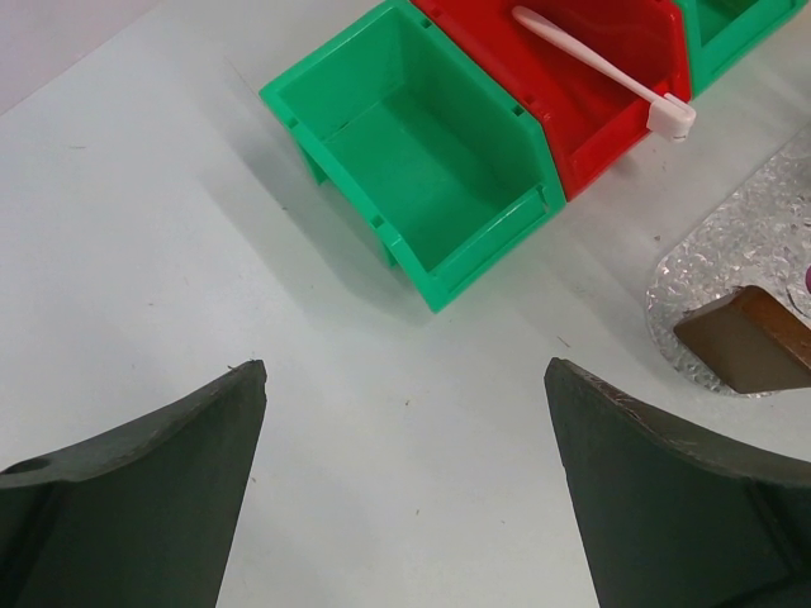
Input: How far left or right of the fingertips is the red bin at pixel (592, 119), in centimetres? Return JSON. Use signs: + is right.
Output: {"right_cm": 14.5}
Input: Please say distance from gripper finger tip until the toothbrush at pixel (672, 119). Measure in centimetres. Return JSON.
Output: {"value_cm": 27.9}
